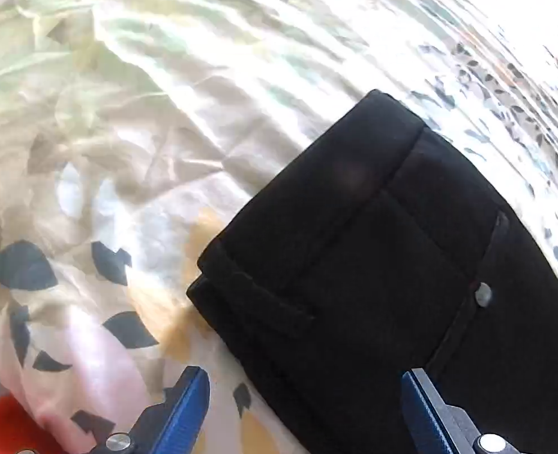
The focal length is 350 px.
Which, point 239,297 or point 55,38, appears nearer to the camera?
point 239,297

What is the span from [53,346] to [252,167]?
5.33 inches

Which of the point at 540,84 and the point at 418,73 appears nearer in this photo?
the point at 418,73

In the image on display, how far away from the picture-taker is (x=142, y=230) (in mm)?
155

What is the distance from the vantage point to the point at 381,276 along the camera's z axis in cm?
13.4

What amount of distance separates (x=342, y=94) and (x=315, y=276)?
17.9cm

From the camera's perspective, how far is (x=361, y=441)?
0.401 feet

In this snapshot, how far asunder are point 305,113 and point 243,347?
0.161 meters

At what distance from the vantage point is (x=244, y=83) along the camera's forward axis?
22.4 cm

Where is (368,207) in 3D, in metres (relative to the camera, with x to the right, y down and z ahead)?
(0.037, -0.009, 0.140)

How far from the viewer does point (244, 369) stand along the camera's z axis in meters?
0.133

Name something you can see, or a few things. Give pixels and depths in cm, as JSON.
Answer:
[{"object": "black pants", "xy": [397, 299], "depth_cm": 13.4}, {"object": "small button", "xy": [482, 294], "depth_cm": 14.6}]

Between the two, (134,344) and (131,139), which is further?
(131,139)

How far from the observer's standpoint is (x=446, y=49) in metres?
0.382

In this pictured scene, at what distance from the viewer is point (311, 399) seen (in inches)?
4.93

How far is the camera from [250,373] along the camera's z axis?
13.2 centimetres

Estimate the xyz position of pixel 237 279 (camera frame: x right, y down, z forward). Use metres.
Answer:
(-0.015, 0.019, 0.125)

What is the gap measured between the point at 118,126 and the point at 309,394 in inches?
6.73
